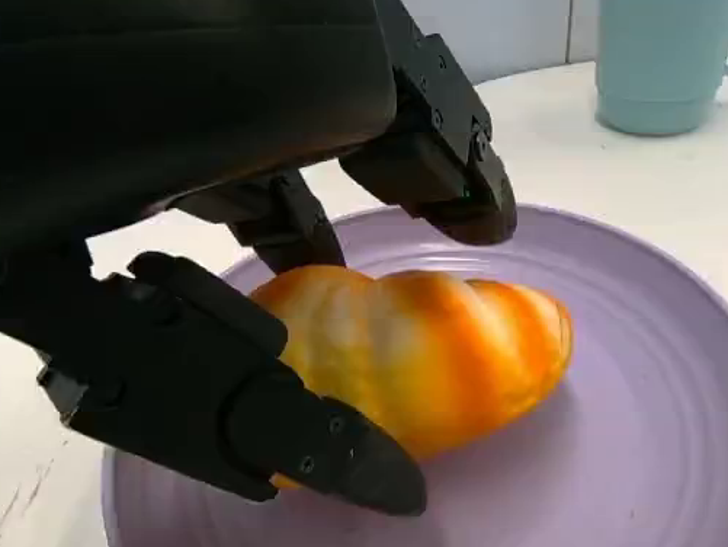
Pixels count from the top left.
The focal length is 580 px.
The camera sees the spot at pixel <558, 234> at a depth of 21.7 centimetres.
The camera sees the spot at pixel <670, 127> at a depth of 30.3 centimetres.
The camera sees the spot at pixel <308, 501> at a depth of 16.8 centimetres.
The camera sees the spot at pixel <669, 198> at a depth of 26.3 centimetres.
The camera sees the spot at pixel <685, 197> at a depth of 26.1 centimetres.
